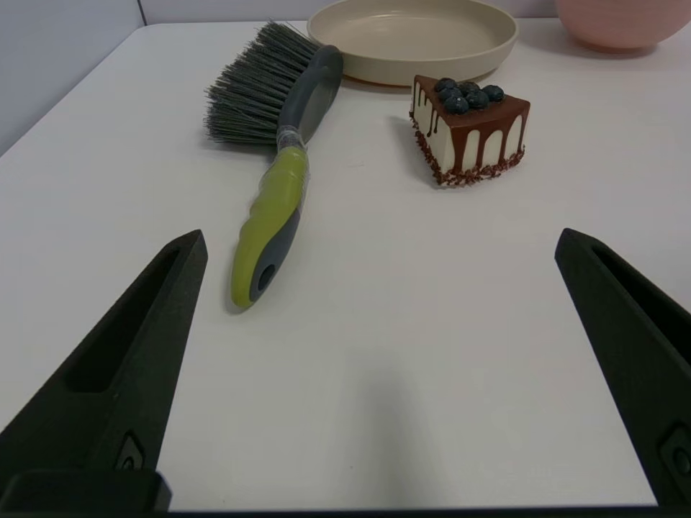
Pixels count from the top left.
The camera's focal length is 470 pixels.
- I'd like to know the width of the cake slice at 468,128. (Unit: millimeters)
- About 78 millimeters.
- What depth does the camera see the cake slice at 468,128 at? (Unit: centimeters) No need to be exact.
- About 29 centimeters.
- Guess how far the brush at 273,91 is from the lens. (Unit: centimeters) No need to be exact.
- About 35 centimeters.
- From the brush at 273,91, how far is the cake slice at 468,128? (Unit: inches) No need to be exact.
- About 6 inches.
